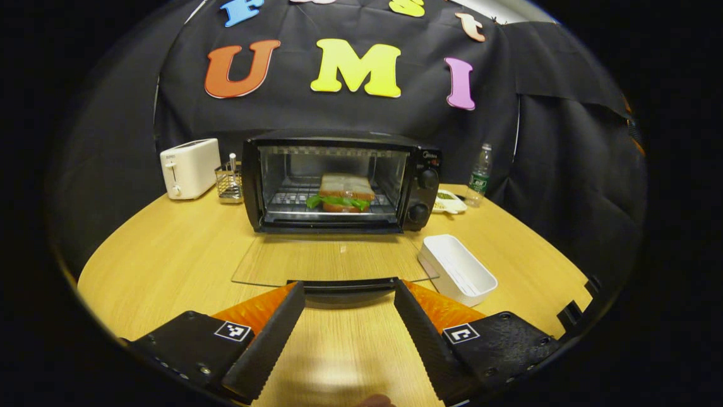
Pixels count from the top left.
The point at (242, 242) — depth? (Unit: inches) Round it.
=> 12 inches
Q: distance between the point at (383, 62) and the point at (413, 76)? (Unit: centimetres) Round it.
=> 13 centimetres
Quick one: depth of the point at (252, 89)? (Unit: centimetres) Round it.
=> 53 centimetres
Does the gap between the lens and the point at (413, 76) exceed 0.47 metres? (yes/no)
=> Yes
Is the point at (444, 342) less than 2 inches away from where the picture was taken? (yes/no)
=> No
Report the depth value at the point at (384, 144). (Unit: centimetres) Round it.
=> 29 centimetres
